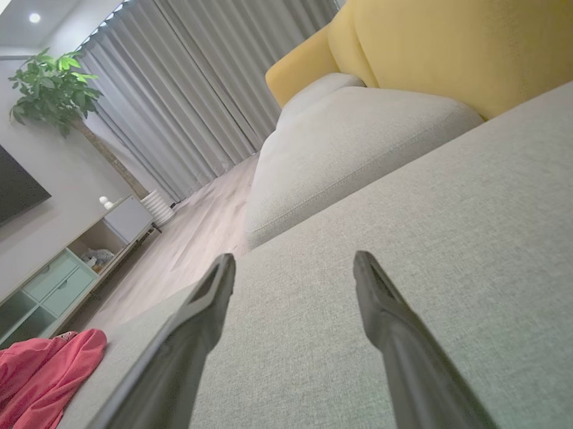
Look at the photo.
Q: depth check: the surface at column 518, row 116 vs the surface at column 202, row 174, which is farther
A: surface at column 202, row 174
Q: The surface at column 359, row 57 — depth, in cm? Number only.
A: 153
Q: How far back is the surface at column 187, row 46 relative to the surface at column 75, row 340, as seen by the camera, in cm? Number only.
A: 288
Q: Is the camera more than 420 centimeters away from the surface at column 44, row 117?
A: No
Q: how far the surface at column 187, row 46 from the surface at column 518, row 116
Report lengths in cm. Number only.
A: 370
Q: How much distance lies between the surface at column 44, row 117 and the surface at column 359, row 57, point to point, in cm? Number only.
A: 299
Q: How far into the scene is the surface at column 207, row 345, counting from the camera, in cm? Number only.
A: 8
